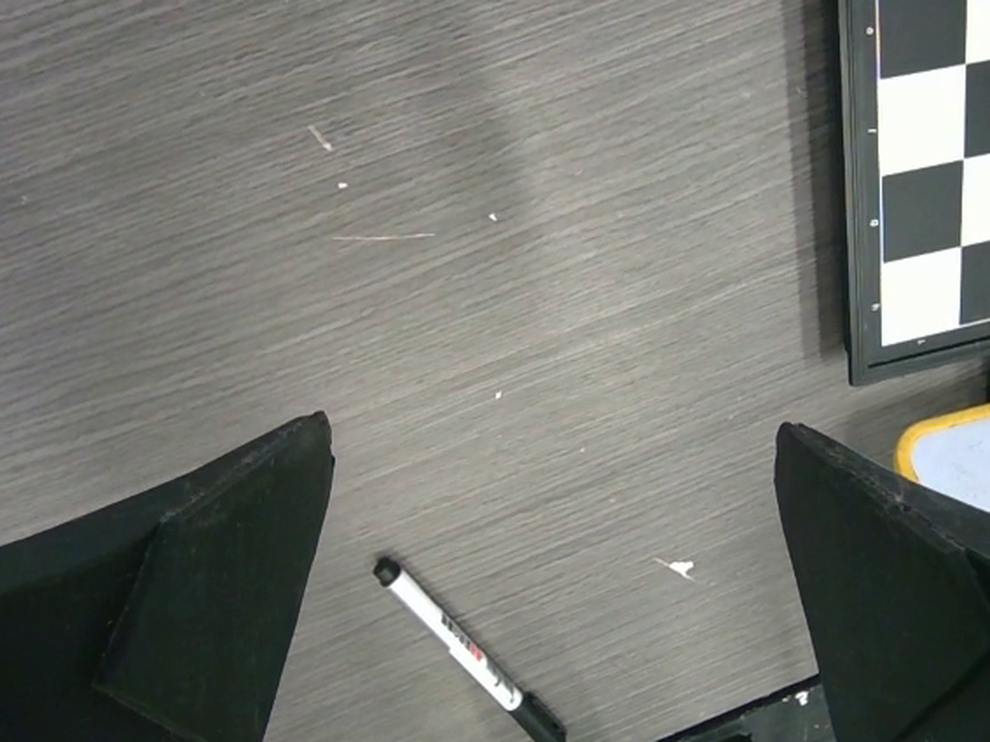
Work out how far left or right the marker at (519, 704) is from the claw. Maybe 0.7 inches to the left.
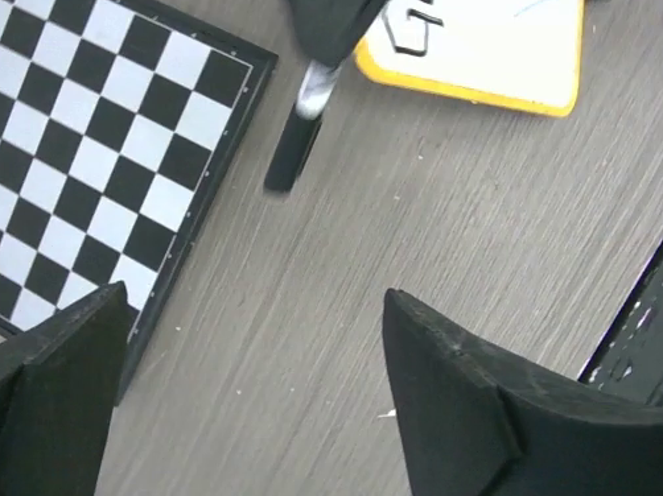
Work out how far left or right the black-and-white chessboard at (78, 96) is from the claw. Maybe 5.8 inches to the left.
